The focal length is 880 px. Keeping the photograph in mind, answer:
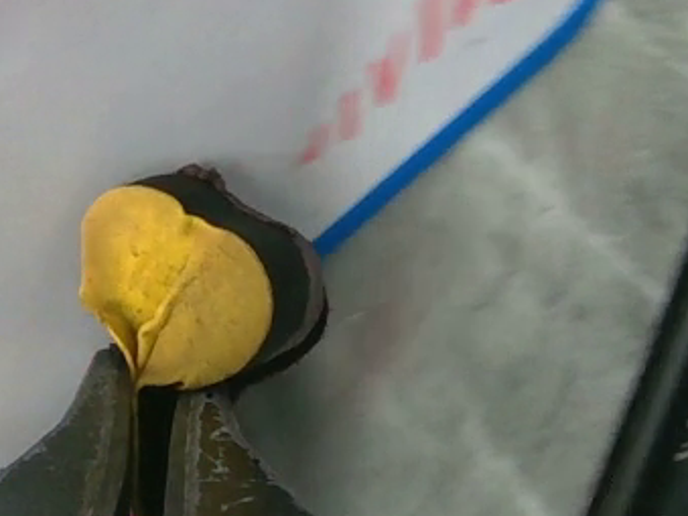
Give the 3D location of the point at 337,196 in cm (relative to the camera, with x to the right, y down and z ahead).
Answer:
(-0.2, -1.2, 17.8)

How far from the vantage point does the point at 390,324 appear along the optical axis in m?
0.176

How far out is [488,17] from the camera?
18.3 centimetres

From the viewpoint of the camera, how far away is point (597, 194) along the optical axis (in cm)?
18.0

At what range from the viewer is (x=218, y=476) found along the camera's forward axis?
0.300 ft

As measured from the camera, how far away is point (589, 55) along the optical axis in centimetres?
18.2

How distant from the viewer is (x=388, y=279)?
0.177 meters

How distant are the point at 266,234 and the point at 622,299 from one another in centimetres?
7.9

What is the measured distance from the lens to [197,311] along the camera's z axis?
0.401 feet

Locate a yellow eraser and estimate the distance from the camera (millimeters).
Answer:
[179,291], 121 millimeters

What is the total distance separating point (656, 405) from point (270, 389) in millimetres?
73

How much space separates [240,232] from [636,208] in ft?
0.287

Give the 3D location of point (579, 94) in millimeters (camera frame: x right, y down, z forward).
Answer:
(45, -32, 182)

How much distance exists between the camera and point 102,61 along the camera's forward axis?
18.0 centimetres

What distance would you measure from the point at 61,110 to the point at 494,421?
0.354 ft
